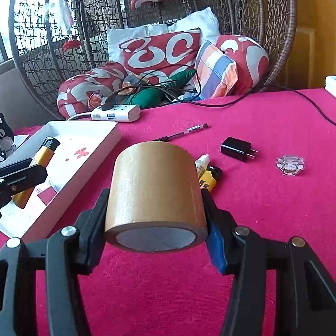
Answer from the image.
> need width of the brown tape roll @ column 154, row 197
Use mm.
45 mm
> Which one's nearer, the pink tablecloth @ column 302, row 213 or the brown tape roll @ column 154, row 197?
the brown tape roll
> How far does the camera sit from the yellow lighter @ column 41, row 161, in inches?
6.7 in
